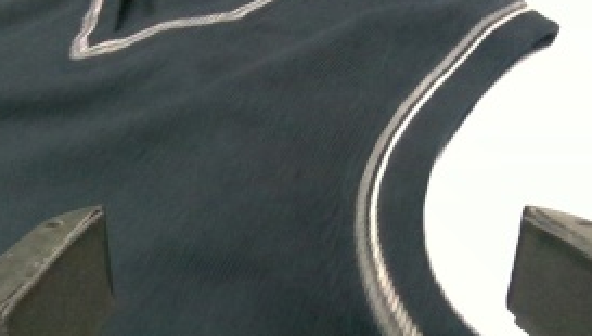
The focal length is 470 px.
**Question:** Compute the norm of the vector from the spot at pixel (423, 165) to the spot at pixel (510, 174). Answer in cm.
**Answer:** 3.0 cm

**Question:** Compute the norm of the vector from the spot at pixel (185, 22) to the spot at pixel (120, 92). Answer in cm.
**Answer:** 6.3 cm

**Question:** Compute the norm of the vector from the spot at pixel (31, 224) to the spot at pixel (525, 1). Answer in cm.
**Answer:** 25.4 cm

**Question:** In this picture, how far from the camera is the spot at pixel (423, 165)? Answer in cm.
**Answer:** 18.2 cm

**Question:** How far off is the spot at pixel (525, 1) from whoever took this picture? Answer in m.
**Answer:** 0.248 m

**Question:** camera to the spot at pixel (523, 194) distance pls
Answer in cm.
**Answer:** 17.0 cm

